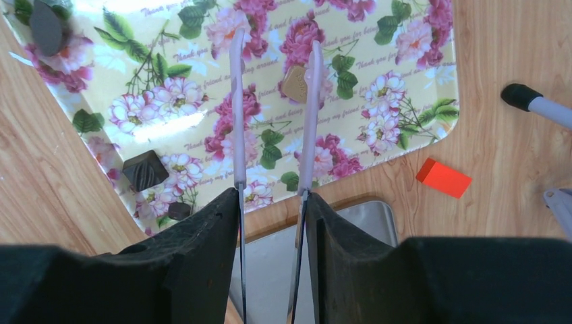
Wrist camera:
Which half of a non-mirrored copy of this photo contains the small red block at pixel (438, 175), left or right?
Answer: right
Looking through the wrist camera, on which side of the gripper would you find the small red block at pixel (438, 175): left or right?
Answer: right
